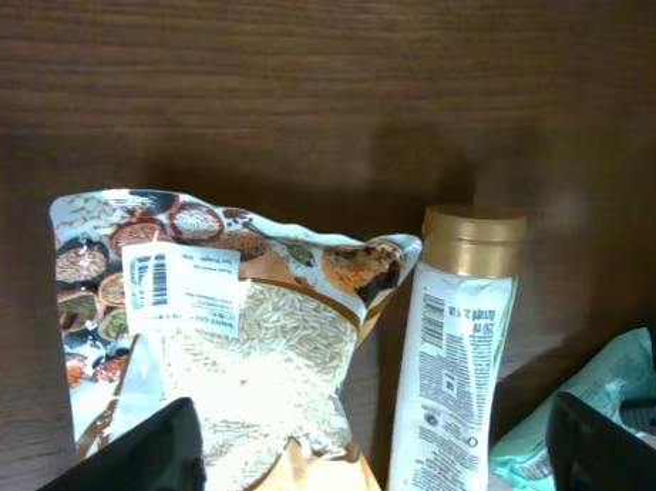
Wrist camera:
1. Considering only width, is the white label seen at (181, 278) too wide to pass between fingers opened to 0.031 metres?
A: Yes B: No
A: Yes
2. Considering the location of the white label seen at (181, 278), what displacement along the camera's left/right, up/down and forward/back would the packet seen at (222, 303) need to reach it?
0.016 metres left, 0.011 metres up, 0.004 metres back.
